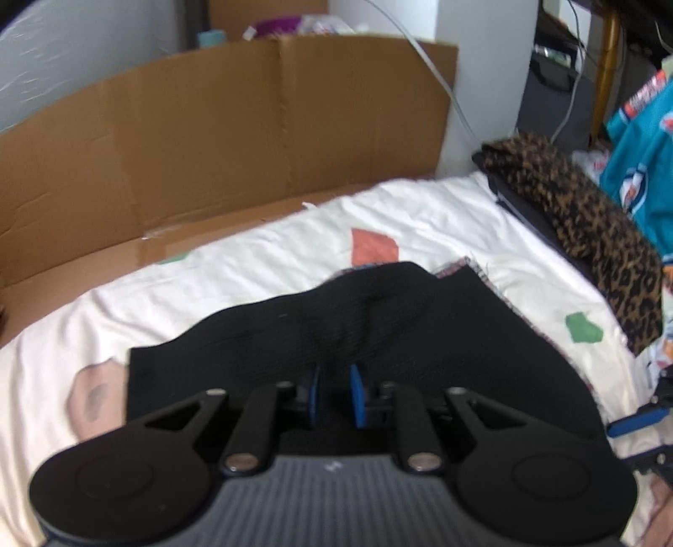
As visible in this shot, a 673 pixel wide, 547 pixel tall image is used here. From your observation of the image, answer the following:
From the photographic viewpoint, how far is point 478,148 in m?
0.44

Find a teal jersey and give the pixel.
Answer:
(643,160)

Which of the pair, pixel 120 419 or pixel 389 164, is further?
pixel 389 164

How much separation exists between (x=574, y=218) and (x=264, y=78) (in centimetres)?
38.6

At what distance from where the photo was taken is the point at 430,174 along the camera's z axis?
1.501ft

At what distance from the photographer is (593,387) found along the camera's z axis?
0.21 m

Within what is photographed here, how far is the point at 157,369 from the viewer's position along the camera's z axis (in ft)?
0.60

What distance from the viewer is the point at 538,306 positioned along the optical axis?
0.27 meters

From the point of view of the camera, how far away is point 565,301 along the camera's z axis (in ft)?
0.88

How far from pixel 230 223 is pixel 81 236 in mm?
229

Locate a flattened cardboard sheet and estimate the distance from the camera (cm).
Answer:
[210,139], 31.6 cm

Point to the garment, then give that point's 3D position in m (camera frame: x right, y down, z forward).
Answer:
(378,328), at (0.029, 0.021, 0.204)

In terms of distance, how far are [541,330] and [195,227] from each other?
1.382 feet

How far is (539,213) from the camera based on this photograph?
0.32 m

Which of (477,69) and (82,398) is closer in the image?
(82,398)

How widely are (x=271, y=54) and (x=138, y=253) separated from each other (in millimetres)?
293

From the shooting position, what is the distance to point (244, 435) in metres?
0.07

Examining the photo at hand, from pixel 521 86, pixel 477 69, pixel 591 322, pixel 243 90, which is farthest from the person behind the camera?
pixel 521 86

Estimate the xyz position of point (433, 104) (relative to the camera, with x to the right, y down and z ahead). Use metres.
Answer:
(0.139, -0.266, 0.355)

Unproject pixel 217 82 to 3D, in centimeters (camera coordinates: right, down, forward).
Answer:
(-13.1, -24.0, 26.9)
